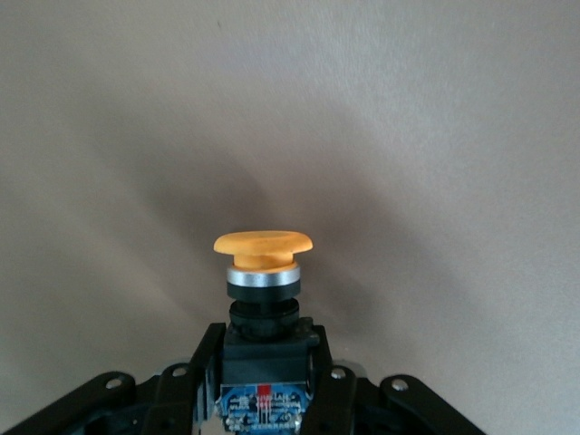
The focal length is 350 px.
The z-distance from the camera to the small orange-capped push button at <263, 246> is 0.127 meters.
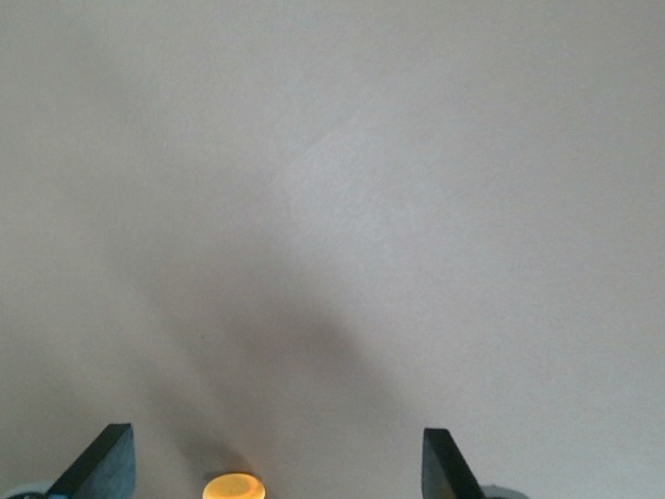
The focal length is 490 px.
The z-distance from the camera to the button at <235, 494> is 0.295 meters.
